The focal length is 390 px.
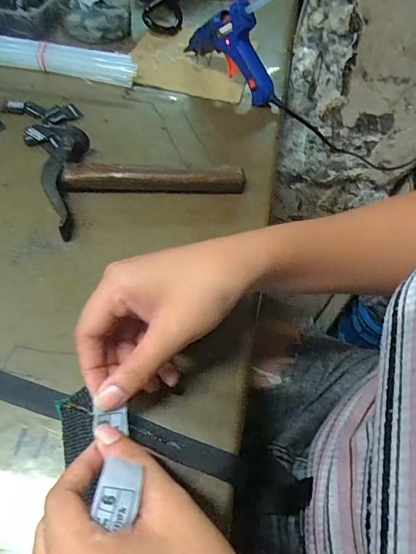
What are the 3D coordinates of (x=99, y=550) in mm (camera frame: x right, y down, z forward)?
(-42, 106, 152)

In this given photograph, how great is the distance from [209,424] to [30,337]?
14.4 cm

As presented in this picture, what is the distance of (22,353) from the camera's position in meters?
0.28

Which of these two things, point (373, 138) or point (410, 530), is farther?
point (373, 138)

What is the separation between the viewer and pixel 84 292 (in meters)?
0.31

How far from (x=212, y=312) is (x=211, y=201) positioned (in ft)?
0.59

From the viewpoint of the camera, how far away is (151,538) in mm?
163

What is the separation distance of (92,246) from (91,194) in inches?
2.52

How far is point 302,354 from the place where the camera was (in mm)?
455

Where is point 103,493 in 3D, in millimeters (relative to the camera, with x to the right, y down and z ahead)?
(-46, 94, 170)

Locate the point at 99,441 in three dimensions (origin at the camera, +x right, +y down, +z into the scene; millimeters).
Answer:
(-58, 88, 208)

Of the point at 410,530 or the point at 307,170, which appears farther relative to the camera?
the point at 307,170

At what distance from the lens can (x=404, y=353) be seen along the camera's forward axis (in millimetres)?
178

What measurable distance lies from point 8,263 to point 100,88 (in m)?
0.27

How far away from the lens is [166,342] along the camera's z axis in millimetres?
213

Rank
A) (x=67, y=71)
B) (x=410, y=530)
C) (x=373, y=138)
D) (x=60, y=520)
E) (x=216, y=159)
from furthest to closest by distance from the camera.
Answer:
(x=373, y=138)
(x=67, y=71)
(x=216, y=159)
(x=60, y=520)
(x=410, y=530)

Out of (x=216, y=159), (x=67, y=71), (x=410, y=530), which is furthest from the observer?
(x=67, y=71)

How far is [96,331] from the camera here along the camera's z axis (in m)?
0.22

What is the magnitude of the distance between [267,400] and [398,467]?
0.926 ft

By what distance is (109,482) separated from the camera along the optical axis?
0.17 m

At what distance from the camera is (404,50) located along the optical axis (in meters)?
0.43

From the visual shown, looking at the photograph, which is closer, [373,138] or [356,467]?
[356,467]

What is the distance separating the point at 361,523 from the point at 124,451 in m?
0.14
